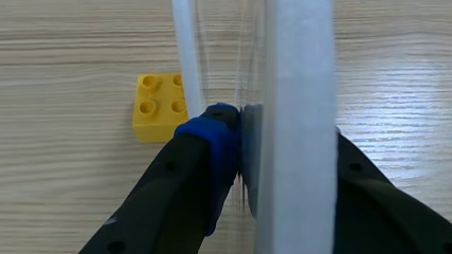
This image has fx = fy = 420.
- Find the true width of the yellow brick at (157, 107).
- It's about 0.027 m across.
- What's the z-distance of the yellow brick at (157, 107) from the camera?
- About 0.216 m from the camera.
